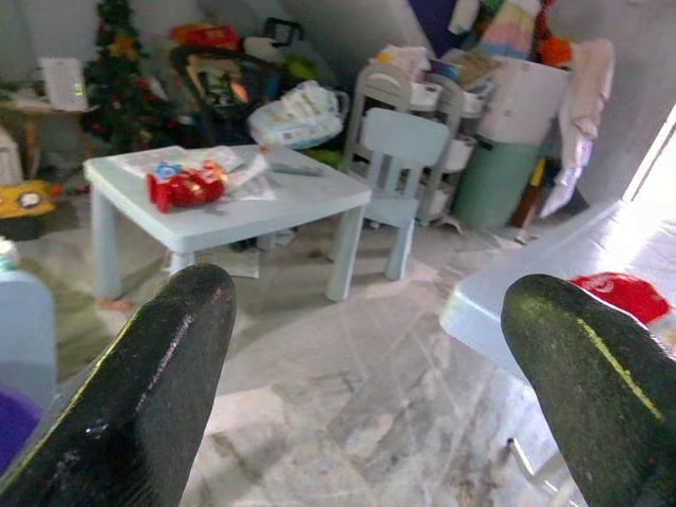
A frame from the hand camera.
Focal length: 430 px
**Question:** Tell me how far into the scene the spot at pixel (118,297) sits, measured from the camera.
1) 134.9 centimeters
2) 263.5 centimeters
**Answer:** 1

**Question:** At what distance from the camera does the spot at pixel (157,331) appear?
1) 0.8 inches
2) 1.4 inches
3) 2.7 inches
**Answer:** 3

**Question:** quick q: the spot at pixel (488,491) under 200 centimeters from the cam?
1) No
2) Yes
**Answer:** 2

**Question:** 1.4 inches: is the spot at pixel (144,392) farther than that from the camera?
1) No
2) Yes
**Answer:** 2

